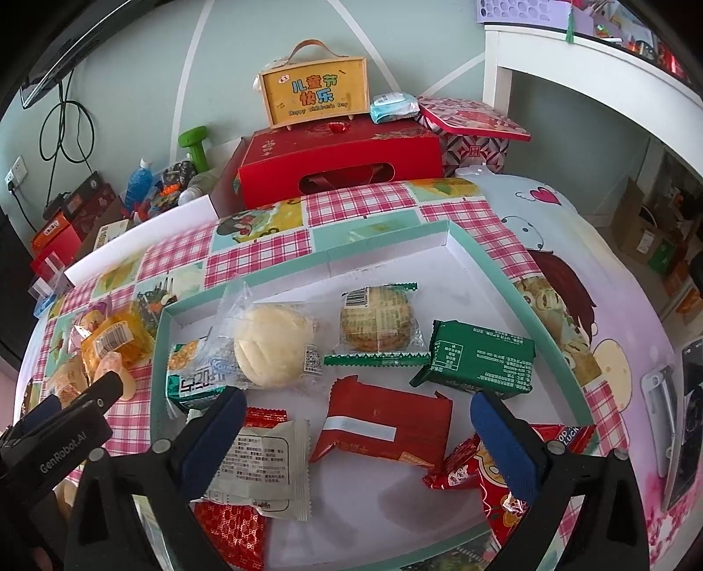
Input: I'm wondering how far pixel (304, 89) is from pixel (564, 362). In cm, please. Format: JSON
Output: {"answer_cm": 56.9}
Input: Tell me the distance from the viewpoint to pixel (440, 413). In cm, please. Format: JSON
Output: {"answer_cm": 14.1}
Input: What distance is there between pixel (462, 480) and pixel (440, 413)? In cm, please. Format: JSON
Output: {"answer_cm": 4.2}
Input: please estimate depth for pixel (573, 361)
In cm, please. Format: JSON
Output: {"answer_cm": 16.6}
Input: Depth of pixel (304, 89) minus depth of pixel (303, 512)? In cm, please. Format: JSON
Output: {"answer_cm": 25.6}
